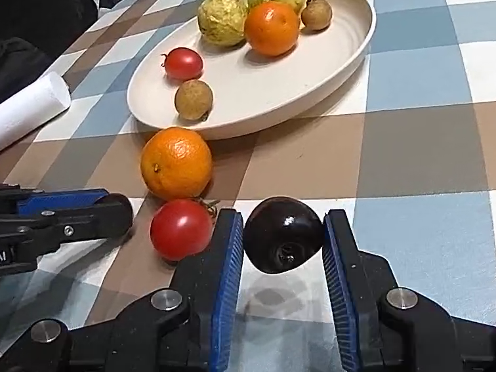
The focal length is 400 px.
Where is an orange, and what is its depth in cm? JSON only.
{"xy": [176, 159], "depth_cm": 20.7}
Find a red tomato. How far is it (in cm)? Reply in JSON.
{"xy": [183, 64], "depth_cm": 31.8}
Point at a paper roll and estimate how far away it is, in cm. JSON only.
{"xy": [44, 96], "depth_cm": 37.0}
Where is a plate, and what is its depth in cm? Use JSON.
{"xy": [256, 90], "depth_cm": 28.7}
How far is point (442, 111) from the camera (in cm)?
21.7
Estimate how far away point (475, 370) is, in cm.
5.8
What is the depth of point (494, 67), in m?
0.23
